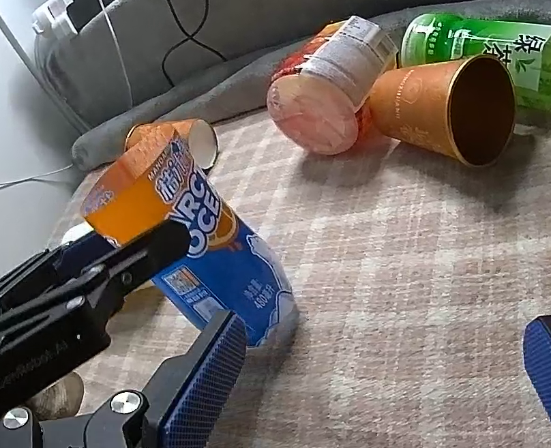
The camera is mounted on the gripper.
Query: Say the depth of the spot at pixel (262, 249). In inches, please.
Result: 9.0 inches from the camera.
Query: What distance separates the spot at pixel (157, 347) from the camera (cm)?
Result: It's about 30.4 centimetres away.
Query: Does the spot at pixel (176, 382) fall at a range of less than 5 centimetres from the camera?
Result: No
